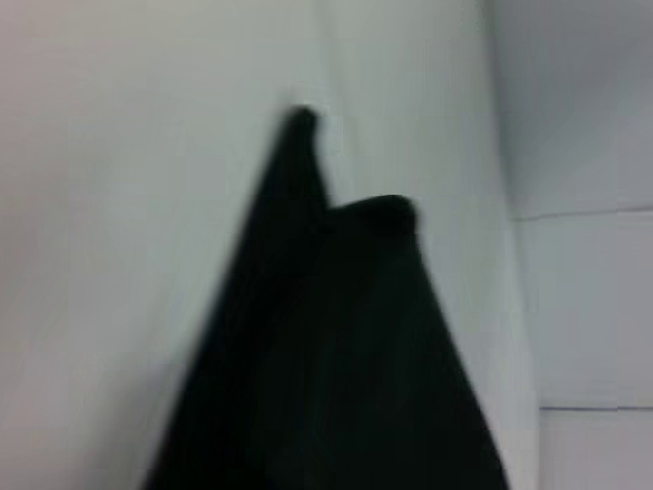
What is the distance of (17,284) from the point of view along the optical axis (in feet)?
0.497

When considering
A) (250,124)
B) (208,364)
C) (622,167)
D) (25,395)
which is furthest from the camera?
(622,167)

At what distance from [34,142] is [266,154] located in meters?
0.124

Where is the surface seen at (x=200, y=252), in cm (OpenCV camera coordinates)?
(-3.8, 0.2, 22.4)

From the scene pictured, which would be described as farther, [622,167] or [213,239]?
[622,167]

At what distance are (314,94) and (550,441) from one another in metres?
1.030

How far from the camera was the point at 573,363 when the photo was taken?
1.187 m

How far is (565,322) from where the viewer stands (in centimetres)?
114.2

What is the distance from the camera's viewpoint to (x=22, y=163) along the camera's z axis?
155mm

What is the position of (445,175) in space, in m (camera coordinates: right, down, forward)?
(0.095, -0.055, 0.604)

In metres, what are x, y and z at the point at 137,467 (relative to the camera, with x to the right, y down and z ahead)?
(-0.048, 0.057, 0.188)

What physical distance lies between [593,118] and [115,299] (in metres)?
0.858

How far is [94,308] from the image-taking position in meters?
0.175

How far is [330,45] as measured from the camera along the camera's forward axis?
13.85 inches

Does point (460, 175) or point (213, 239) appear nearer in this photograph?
point (213, 239)

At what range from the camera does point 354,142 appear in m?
0.379

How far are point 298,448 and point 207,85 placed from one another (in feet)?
0.411

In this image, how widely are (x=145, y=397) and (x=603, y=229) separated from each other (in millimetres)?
937

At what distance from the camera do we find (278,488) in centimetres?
24.7

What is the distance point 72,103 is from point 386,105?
0.292 meters

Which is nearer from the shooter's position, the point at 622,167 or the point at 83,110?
the point at 83,110

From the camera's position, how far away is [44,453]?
0.157 m

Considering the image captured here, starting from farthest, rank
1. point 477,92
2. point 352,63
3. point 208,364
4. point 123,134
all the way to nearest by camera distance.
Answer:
point 477,92, point 352,63, point 208,364, point 123,134
